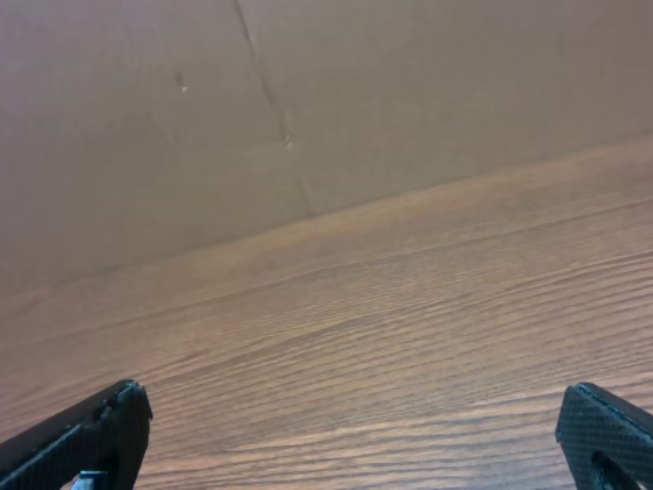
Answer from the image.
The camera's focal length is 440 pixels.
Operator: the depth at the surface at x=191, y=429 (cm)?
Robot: around 35.9 cm
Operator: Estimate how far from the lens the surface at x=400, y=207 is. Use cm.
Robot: around 58.9 cm
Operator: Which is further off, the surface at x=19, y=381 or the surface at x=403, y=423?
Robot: the surface at x=19, y=381
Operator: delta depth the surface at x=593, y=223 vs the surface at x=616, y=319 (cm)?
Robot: around 10.9 cm
